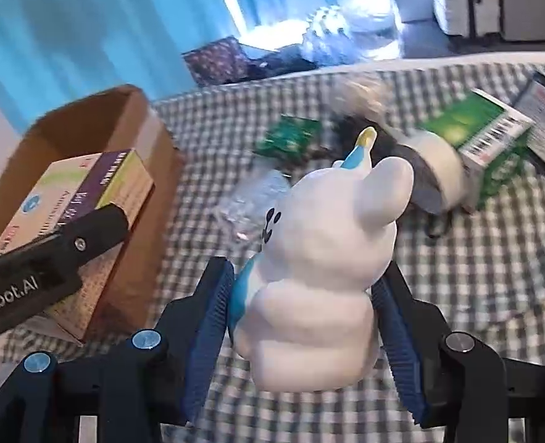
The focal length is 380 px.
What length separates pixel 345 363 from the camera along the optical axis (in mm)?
94

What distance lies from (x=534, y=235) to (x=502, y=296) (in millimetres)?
79

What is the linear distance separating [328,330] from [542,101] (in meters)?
0.40

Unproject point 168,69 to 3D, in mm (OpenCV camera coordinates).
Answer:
(-439, -612, 1437)

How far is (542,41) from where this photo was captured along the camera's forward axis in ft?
4.44

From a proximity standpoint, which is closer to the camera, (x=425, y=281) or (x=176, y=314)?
(x=176, y=314)

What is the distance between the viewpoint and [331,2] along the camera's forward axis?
1.93 metres

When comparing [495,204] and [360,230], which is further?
[495,204]

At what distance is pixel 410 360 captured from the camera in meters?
0.07

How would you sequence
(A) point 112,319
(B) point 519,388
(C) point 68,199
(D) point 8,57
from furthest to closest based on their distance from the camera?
(D) point 8,57 → (A) point 112,319 → (C) point 68,199 → (B) point 519,388

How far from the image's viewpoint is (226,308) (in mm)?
106

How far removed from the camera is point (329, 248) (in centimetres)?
9.0

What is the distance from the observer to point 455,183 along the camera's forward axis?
31.6 centimetres

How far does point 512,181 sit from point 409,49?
1.53 m

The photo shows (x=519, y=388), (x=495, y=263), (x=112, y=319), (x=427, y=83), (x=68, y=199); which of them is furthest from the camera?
(x=427, y=83)

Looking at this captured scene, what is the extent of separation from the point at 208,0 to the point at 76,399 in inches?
84.59

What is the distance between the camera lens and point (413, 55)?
5.187ft

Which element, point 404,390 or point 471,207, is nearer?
point 404,390

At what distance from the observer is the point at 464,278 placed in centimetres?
32.3

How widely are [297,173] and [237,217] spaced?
92 mm

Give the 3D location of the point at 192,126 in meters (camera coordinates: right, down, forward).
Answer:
(-0.130, -0.149, 0.584)

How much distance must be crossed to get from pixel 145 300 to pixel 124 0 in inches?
48.87

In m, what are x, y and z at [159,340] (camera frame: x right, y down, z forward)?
(-0.024, 0.026, 0.077)
